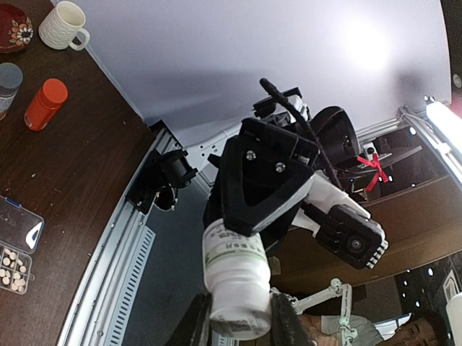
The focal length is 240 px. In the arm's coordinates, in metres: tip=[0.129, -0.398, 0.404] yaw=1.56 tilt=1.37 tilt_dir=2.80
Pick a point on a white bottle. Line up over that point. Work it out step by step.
White bottle: at (236, 269)
Going straight down, the gripper lands at: (240, 305)
Offset right in the picture ≈ -0.013 m
Offset up in the picture ≈ 0.011 m
Picture right, in the arm's axes = (cos(yaw), sin(yaw)) = (cos(1.56), sin(1.56)) = (0.011, 1.000)
Picture up, in the arm's axes = (-sin(yaw), cos(yaw)) = (-1.000, 0.011)
Move = offset right * picture right + offset up * picture up = -0.013 * (0.011, 1.000) + 0.011 * (-1.000, 0.011) = (-0.011, -0.013) m
New position = tip + move = (0.129, -0.398) + (-0.011, -0.013) = (0.118, -0.411) m
Length of the move = sqrt((-0.011)^2 + (-0.013)^2) = 0.017 m
Lined up to begin with (within 0.02 m)? 0.017 < 0.02, so yes
